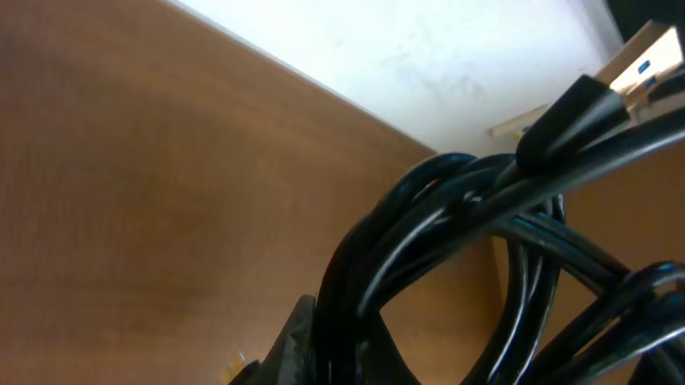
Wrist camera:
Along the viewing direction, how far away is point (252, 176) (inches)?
18.9 inches

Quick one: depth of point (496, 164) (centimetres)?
8.6 centimetres

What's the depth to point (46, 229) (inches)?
12.3 inches

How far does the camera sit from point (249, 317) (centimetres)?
41.8 centimetres

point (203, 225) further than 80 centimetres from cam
Nope

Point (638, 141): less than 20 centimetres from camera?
Yep

